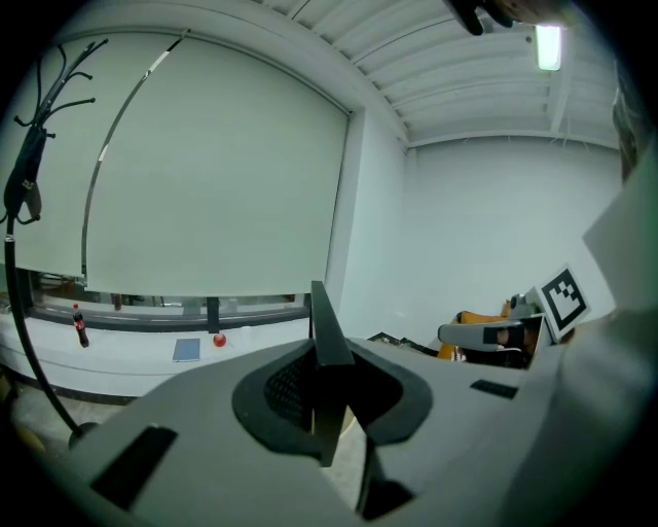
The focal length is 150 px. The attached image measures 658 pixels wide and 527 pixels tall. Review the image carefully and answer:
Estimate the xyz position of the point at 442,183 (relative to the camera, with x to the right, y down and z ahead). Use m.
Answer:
(1.398, -0.976, 1.529)

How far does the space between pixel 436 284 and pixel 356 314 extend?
1020mm

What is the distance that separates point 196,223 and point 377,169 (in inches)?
61.95

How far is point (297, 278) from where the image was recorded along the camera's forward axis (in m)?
1.197

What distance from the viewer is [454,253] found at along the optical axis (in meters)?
1.455

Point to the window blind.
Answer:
[205, 174]

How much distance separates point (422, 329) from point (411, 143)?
7.945 feet

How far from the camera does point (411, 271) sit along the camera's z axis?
1.791 metres

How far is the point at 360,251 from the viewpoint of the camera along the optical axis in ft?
4.417

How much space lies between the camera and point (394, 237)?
5.708ft

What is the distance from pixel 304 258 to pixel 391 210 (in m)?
1.127

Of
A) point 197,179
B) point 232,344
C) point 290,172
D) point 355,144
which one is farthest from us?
point 355,144

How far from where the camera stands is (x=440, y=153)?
1.505m

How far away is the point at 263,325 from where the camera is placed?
1137mm

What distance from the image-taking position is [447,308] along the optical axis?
147.4 cm

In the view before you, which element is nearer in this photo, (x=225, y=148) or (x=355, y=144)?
(x=225, y=148)

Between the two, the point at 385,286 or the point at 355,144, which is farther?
the point at 385,286

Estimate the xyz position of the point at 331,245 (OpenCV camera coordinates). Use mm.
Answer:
(31, -161, 1378)
